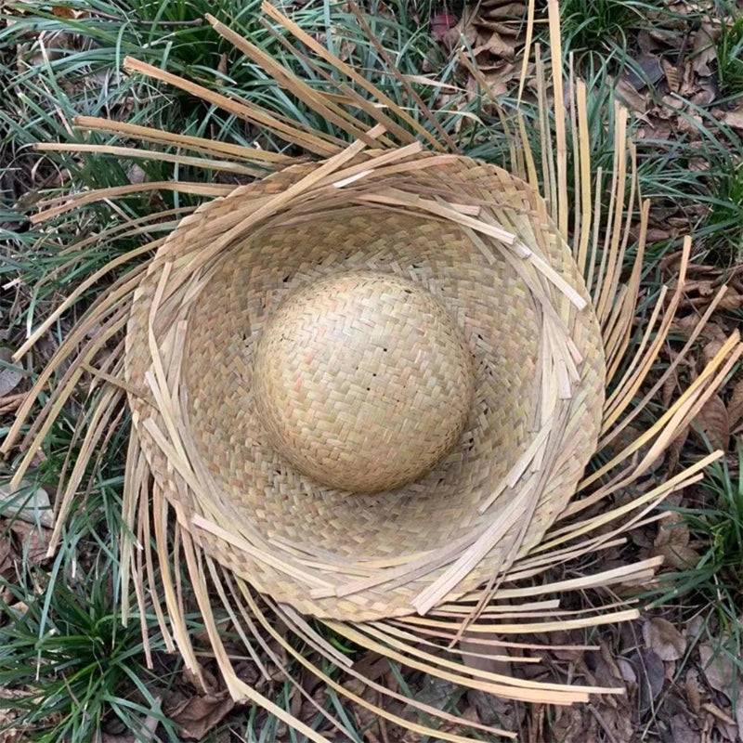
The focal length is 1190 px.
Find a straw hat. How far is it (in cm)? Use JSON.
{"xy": [367, 380], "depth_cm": 96.5}
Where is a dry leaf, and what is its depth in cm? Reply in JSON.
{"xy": [648, 676], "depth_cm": 105.1}
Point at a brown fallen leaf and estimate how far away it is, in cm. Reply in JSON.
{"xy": [201, 713], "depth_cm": 103.0}
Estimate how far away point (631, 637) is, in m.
1.06
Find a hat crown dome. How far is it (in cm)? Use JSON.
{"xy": [363, 380], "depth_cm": 96.5}
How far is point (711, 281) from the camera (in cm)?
109.8
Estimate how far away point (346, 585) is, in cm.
95.0
